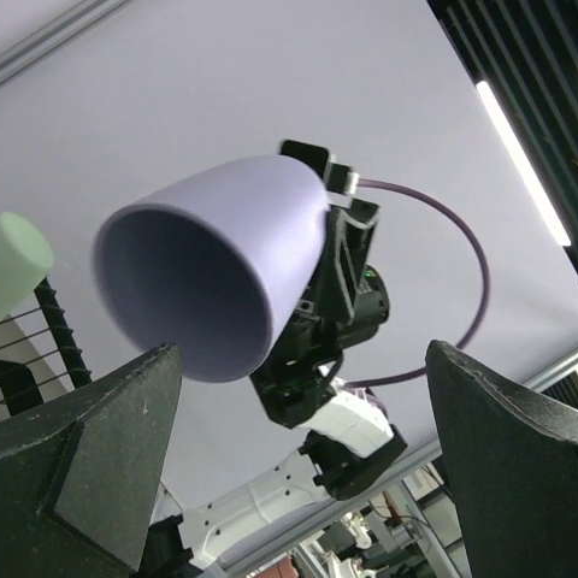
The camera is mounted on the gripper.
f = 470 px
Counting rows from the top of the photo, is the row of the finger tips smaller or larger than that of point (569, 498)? Smaller
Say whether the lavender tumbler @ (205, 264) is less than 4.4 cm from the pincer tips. No
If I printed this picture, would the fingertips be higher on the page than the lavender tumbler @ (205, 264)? No
